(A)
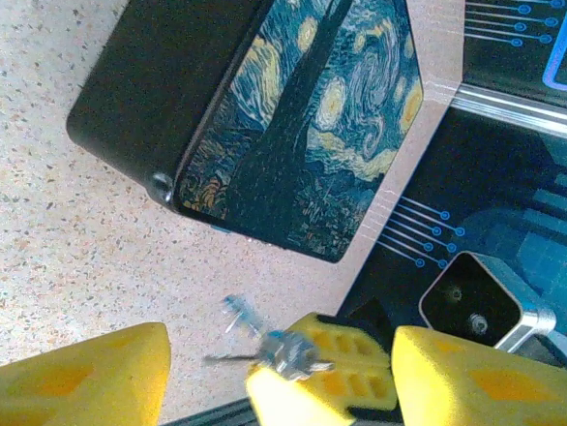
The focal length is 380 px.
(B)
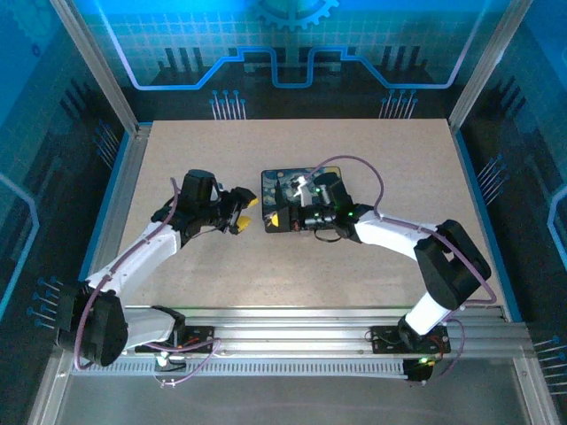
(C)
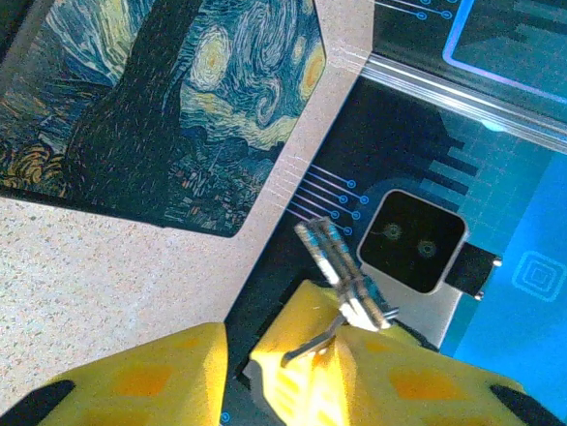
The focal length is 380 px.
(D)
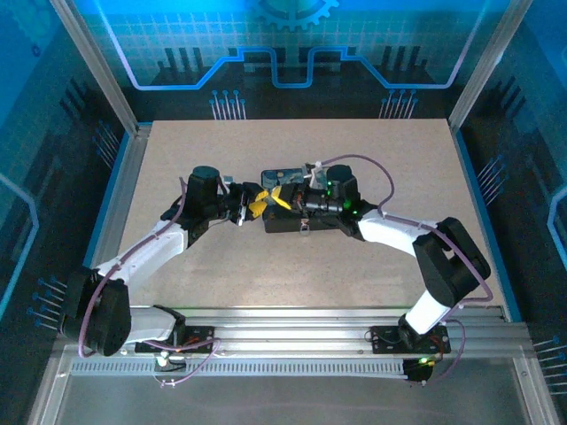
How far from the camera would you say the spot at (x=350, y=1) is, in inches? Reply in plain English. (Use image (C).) The spot at (x=350, y=1) has a depth from the camera of 21.8 inches.
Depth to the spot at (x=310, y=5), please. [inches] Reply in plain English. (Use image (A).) The estimated depth of the spot at (x=310, y=5) from the camera is 6.5 inches.
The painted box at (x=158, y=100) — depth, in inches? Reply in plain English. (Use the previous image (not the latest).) The painted box at (x=158, y=100) lies at roughly 6.5 inches from the camera.
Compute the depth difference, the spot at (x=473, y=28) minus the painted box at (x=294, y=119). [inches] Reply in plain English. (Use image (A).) The front-to-back separation from the painted box at (x=294, y=119) back to the spot at (x=473, y=28) is 17.8 inches.
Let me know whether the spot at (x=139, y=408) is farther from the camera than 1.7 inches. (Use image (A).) yep
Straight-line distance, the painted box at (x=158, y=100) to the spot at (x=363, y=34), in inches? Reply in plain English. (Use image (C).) From the painted box at (x=158, y=100) to the spot at (x=363, y=34) it is 24.6 inches.
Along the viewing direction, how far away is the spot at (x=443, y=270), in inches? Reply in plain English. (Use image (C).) The range from the camera to the spot at (x=443, y=270) is 7.1 inches.
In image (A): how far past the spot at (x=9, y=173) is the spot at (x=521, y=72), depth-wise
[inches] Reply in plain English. Depth-wise, the spot at (x=521, y=72) exceeds the spot at (x=9, y=173) by 20.2 inches.
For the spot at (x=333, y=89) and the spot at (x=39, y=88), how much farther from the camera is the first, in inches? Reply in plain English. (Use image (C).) Subtracting the depth of the spot at (x=39, y=88) from that of the spot at (x=333, y=89) gives 22.3 inches.
